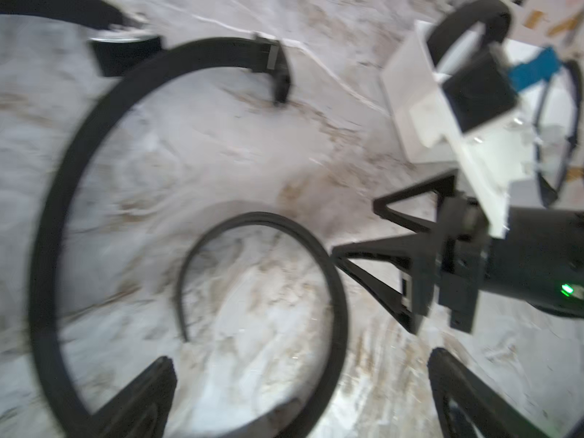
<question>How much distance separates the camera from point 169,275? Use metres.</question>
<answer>The depth is 0.225 metres.</answer>
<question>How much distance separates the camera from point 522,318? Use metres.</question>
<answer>The depth is 0.350 metres.</answer>
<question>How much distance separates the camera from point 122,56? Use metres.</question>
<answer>The depth is 0.238 metres.</answer>
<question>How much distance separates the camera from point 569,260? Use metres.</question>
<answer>The depth is 0.127 metres.</answer>
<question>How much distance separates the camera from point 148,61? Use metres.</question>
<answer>The depth is 0.249 metres.</answer>
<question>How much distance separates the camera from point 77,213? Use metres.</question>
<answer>The depth is 0.217 metres.</answer>
